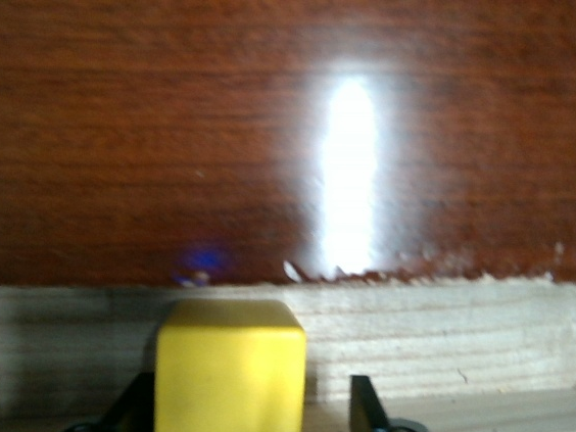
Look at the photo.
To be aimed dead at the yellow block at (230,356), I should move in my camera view up.
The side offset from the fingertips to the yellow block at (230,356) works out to 0.7 cm left.
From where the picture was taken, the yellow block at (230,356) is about 13.2 cm away.
